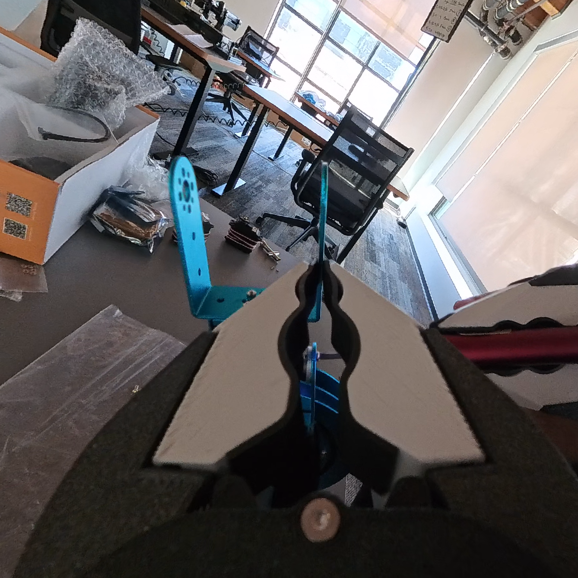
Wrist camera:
Q1. What is the depth value of the bubble wrap located at (100, 69)?
A1. I'd estimate 0.496 m.

Q2. Where along the depth axis is the blue bracket assembly located at (198, 239), counting from the camera?
A2. Around 0.156 m.

Q3. Not the pixel distance, the real one: how far is the bubble wrap located at (100, 69) from pixel (393, 359)?
A3. 0.579 m

Q4. Depth reading at pixel (211, 474)?
A4. I'd estimate 0.063 m.

